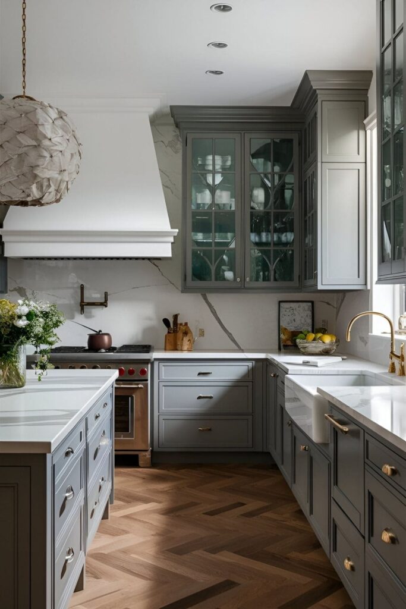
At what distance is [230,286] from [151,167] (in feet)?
3.75

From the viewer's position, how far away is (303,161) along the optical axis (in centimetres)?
482

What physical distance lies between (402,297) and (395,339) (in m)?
0.51

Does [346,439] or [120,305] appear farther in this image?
[120,305]

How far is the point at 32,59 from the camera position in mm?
3957

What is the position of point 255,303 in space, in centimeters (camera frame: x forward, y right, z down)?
(523, 47, -1)

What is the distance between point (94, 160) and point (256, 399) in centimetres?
229

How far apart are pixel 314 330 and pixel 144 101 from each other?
237 centimetres

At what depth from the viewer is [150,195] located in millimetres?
4719

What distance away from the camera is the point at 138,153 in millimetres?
4766

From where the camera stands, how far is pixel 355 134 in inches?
169

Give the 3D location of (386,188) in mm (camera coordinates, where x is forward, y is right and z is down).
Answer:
(2818, 869, -551)

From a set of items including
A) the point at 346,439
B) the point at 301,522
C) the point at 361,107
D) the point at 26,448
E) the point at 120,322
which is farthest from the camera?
the point at 120,322

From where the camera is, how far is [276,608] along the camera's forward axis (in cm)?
248

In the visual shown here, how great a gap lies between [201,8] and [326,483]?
2.55m

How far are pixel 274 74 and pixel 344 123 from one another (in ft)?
2.01

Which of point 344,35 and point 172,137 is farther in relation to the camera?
point 172,137

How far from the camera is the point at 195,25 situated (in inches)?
135

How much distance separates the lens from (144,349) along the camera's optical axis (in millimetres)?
4695

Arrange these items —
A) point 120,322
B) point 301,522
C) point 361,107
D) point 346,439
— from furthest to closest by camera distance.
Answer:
point 120,322
point 361,107
point 301,522
point 346,439

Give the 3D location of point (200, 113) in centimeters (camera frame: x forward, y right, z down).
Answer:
(481, -2, -154)

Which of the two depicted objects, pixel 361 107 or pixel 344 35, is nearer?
pixel 344 35

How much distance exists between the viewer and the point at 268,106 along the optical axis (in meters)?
4.82
